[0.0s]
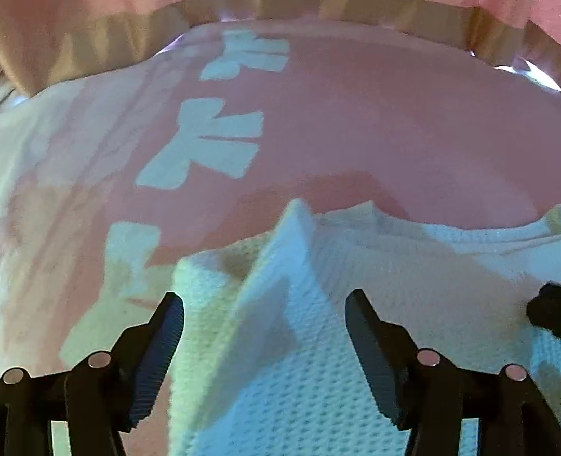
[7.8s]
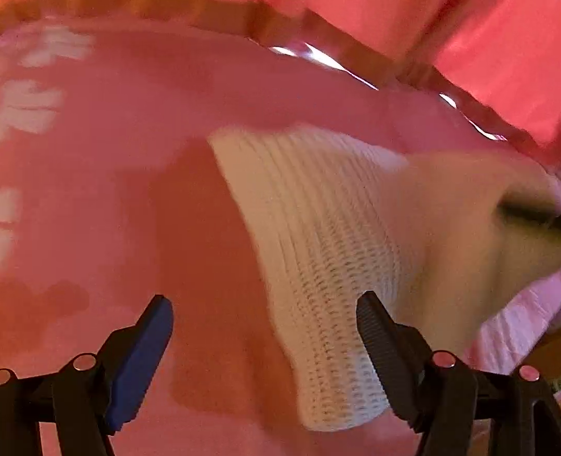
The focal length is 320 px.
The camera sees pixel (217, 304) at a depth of 24.4cm.
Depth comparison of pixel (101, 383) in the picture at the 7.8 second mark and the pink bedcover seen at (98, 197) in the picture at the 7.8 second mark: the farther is the pink bedcover seen at (98, 197) in the picture at the 7.8 second mark.
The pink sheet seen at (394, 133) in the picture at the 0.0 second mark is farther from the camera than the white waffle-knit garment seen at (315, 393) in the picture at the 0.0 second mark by 13.2cm.
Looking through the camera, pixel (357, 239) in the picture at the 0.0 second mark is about 19.9cm away.
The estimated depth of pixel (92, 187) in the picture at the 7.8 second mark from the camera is 24.8cm.
